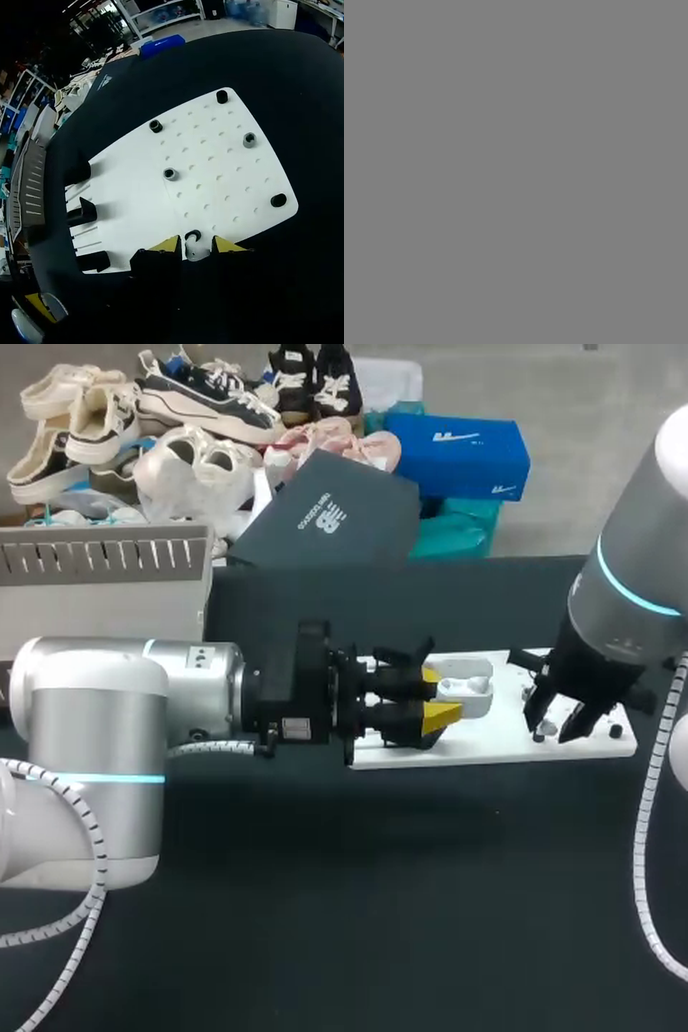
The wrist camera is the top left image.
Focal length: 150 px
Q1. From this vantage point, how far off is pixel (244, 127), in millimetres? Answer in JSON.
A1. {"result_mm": 133}

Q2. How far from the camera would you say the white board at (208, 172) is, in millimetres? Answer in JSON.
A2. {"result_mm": 136}

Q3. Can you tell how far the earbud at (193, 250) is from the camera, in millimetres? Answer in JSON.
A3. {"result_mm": 123}

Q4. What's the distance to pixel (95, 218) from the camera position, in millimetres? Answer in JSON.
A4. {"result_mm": 169}

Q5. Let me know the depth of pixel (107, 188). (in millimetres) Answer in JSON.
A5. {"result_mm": 177}

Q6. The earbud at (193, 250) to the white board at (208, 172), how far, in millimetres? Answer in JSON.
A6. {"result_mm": 74}

